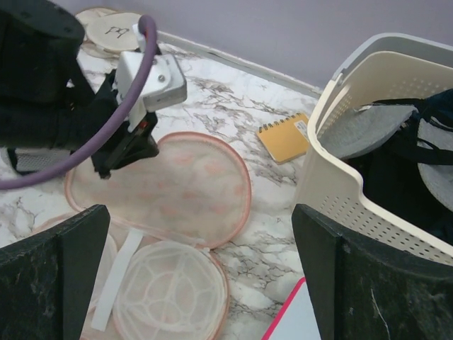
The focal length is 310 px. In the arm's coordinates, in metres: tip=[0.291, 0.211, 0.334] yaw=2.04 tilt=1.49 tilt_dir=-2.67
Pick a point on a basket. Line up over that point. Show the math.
Basket: pixel (400, 66)
Where the gripper would land: (215, 323)
Gap right in the image ≈ 0.277 m
Gap up in the image ≈ 0.303 m
Image right, in the arm's axes = (cos(yaw), sin(yaw)) = (cos(2.04), sin(2.04)) = (-0.452, 0.892)
Image up, in the arm's axes = (-sin(yaw), cos(yaw)) = (-0.892, -0.452)
Move = gap right · image right + gap up · image up = 0.277 · (-0.452, 0.892) + 0.303 · (-0.892, -0.452) = (-0.395, 0.110) m
Goal = tip + move = (0.291, 0.211) + (-0.395, 0.110) = (-0.104, 0.321) m
Length of the move = √((-0.395)² + 0.110²) = 0.410 m
Already lined up (within 0.02 m)? 0.410 ≥ 0.02, so no
